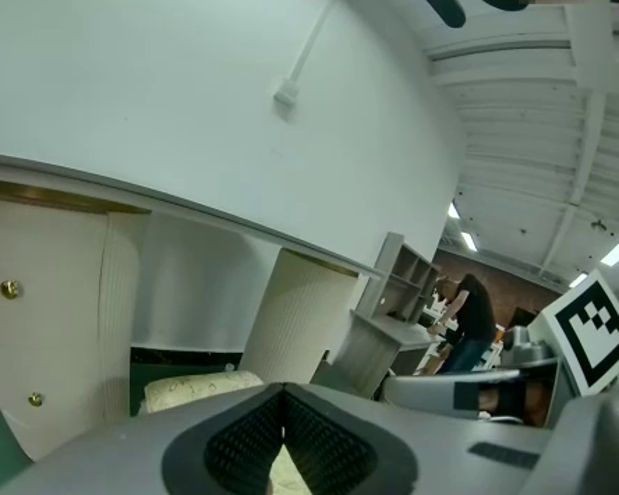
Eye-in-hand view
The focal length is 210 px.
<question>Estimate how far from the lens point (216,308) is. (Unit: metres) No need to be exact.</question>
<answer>0.88 m.</answer>
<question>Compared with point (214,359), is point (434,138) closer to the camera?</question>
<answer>No.</answer>
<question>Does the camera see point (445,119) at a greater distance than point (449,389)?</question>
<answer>Yes.</answer>
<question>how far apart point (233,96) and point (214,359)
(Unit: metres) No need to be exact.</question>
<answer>1.20 m.</answer>
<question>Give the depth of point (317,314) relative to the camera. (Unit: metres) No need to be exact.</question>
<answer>0.61 m.</answer>
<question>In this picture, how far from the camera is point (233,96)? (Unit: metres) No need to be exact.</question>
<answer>0.73 m.</answer>
